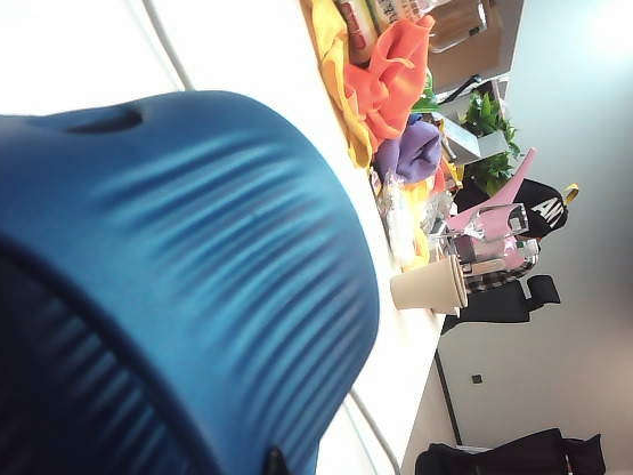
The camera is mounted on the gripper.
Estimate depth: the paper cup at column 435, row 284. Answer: Approximately 75.0 cm.
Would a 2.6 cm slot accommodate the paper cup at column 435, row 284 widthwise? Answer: No.
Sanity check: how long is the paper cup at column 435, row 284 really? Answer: Approximately 10.1 cm.
